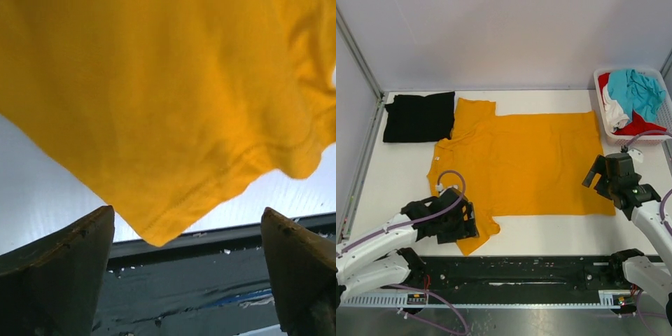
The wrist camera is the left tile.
What's the approach-axis offset to the orange-yellow t-shirt at pixel x=157, y=105 from the fingertips?
0.041 metres

Do we move right or left to line up with the orange-yellow t-shirt at pixel x=157, y=105?
left

